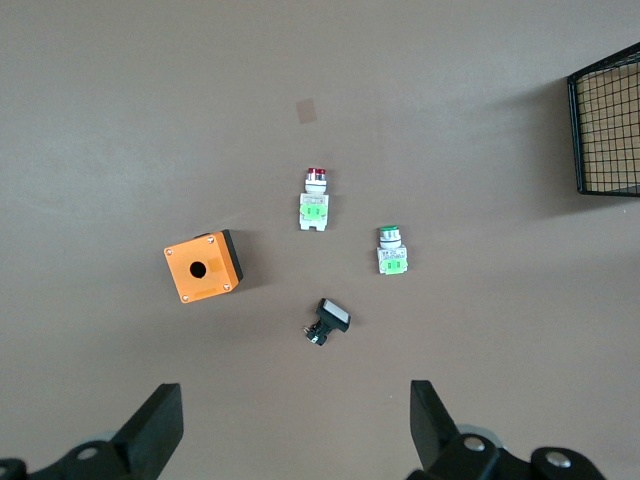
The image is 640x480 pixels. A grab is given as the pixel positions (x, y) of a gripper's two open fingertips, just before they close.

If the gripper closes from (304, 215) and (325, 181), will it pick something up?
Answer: No

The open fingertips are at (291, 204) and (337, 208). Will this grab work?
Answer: Yes

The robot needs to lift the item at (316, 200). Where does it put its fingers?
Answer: [[294, 198], [335, 199]]

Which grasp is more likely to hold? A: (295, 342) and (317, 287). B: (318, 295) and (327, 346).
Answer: B

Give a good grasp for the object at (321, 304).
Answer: [[305, 307], [356, 328]]

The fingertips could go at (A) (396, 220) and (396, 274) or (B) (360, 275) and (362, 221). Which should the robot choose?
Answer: A

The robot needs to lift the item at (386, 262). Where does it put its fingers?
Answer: [[369, 250], [411, 246]]

